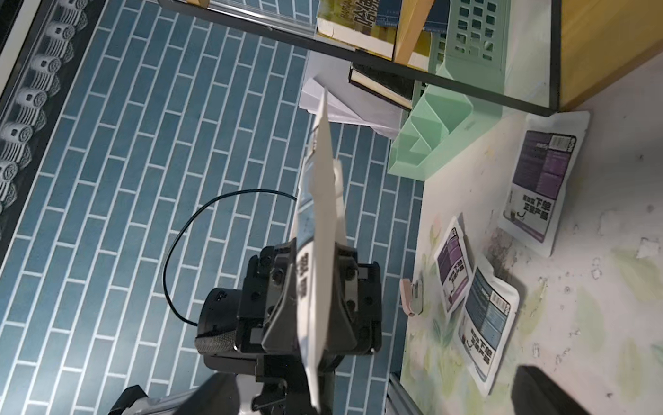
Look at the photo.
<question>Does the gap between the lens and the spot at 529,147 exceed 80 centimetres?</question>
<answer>No</answer>
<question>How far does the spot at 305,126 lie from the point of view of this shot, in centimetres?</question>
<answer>80.4</answer>
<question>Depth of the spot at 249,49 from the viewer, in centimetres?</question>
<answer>82.7</answer>
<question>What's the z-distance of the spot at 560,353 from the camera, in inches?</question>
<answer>9.6</answer>
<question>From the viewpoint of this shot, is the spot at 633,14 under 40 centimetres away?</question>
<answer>Yes</answer>
